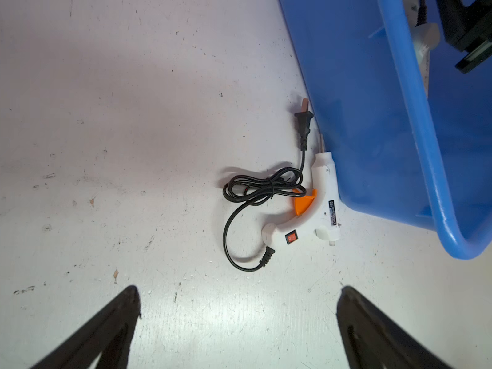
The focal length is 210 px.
Suppose the picture is shown in a mirror. Does the blue storage box at pixel column 434, row 163 then appear on the right?
no
Is the claim 'the blue storage box at pixel column 434, row 163 is not on the left side of the photo' correct?
yes
